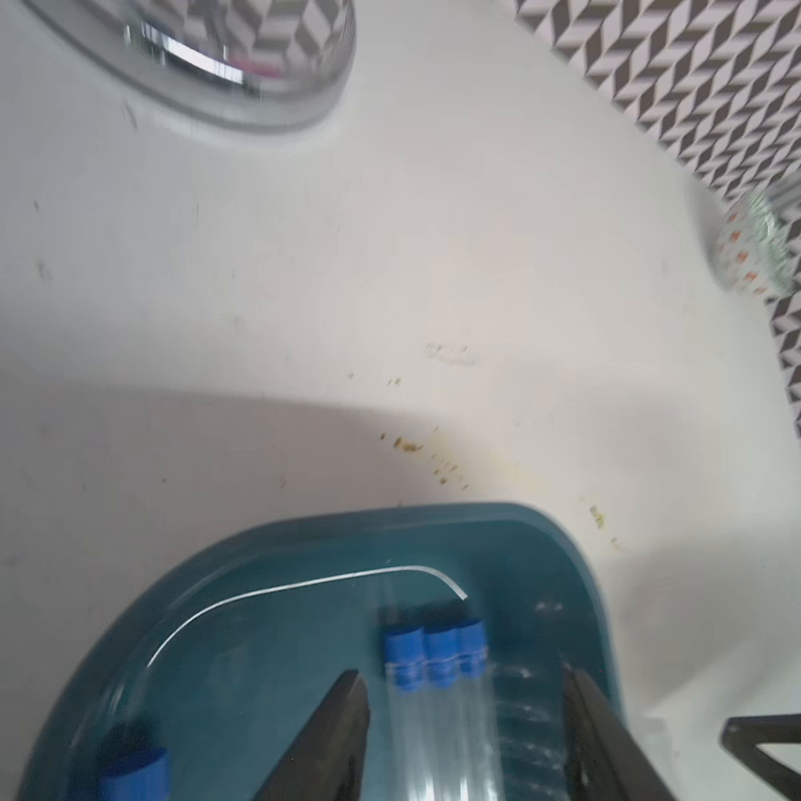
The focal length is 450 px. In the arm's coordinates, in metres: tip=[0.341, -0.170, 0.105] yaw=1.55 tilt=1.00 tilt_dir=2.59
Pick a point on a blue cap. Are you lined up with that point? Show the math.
Blue cap: pixel (131, 769)
Spot straight below the gripper: (284, 640)
Offset right in the picture: about -0.042 m
Offset up in the picture: about -0.027 m
Picture right, in the arm's axes = (cos(yaw), sin(yaw)) = (cos(1.55), sin(1.55)) = (0.021, 1.000)
Picture up, in the arm's axes = (-sin(yaw), cos(yaw)) = (-1.000, 0.021)
Move = offset right * picture right + offset up * picture up = -0.042 * (0.021, 1.000) + (-0.027) * (-1.000, 0.021) = (0.026, -0.043) m
New position = tip + move = (0.341, -0.170) + (0.026, -0.043) = (0.367, -0.213) m
Distance to move = sqrt(0.026^2 + (-0.043)^2) = 0.050 m
Lined up (within 0.02 m)? 0.050 >= 0.02, so no
